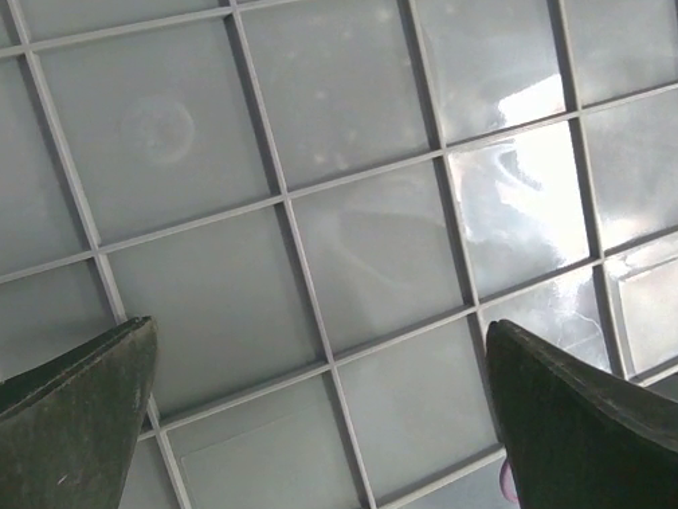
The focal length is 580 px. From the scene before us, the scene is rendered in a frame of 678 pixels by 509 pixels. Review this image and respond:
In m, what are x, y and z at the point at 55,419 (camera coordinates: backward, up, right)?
(-0.094, -0.027, -0.047)

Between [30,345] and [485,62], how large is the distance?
15.0 cm

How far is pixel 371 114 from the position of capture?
0.164 meters

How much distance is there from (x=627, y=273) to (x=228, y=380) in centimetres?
14.3

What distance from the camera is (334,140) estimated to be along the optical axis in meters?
0.160

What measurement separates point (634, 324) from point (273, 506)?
5.49 inches

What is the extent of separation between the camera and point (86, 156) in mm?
140

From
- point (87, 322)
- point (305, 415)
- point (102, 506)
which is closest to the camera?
point (102, 506)

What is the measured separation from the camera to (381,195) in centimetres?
16.7

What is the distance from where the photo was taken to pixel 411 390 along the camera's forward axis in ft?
0.588

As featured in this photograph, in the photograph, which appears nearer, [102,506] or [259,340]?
[102,506]

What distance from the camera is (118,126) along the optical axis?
0.141m

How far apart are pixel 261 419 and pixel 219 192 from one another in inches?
2.56

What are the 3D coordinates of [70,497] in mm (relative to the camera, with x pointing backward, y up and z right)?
(-100, -43, -47)

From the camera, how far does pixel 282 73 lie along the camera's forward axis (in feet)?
0.500

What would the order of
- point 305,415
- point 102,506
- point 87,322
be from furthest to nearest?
point 305,415, point 87,322, point 102,506

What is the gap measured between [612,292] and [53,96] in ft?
0.604

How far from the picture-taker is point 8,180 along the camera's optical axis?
0.134 m

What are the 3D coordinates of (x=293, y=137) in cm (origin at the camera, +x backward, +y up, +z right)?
(-15.5, 3.1, -1.2)

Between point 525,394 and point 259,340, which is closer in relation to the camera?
point 525,394

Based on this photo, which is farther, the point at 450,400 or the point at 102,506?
the point at 450,400

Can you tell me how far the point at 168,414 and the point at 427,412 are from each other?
0.260 ft

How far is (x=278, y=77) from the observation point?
0.499 ft
